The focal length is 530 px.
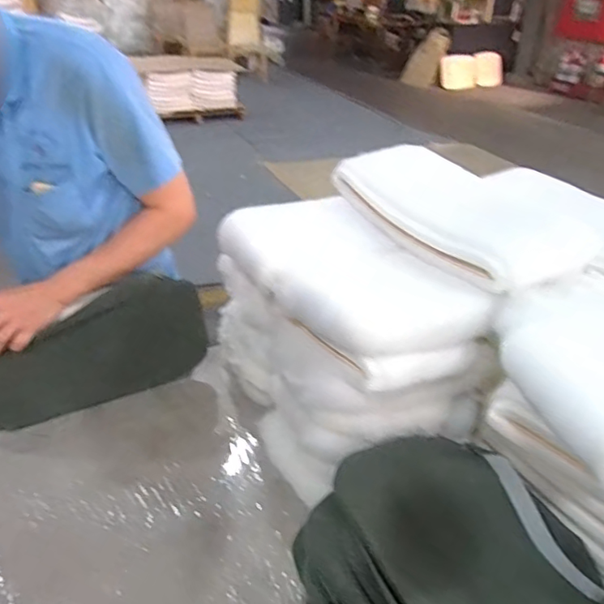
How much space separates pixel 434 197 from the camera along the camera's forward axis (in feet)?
3.21

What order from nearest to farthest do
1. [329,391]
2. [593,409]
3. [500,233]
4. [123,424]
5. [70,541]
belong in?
[593,409]
[329,391]
[70,541]
[500,233]
[123,424]

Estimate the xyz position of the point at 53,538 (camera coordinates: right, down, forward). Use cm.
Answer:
(-38.0, 36.3, 79.9)

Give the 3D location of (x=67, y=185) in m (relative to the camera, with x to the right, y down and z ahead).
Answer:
(-0.378, -0.188, 0.864)

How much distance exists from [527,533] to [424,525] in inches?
5.31

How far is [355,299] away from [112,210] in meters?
0.48

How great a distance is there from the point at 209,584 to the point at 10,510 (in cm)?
34.8

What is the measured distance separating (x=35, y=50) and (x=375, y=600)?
0.89 metres

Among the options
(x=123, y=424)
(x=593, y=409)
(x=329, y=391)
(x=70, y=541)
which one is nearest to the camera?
(x=593, y=409)

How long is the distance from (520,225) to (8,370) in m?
0.91

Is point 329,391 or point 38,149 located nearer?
point 329,391

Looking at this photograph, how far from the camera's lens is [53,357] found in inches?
36.78

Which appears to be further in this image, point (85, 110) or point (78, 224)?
point (78, 224)

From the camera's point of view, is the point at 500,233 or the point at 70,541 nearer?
the point at 70,541

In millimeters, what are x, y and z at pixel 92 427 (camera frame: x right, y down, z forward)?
(-389, 234, 977)

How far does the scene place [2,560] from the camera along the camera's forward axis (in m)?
0.76

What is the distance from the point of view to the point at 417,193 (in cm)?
98.4

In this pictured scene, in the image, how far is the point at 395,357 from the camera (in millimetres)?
648

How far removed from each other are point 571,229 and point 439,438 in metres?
0.42

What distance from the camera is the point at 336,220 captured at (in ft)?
2.98

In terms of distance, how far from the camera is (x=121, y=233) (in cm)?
92.4

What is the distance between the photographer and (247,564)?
75.7 cm

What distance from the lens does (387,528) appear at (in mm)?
637
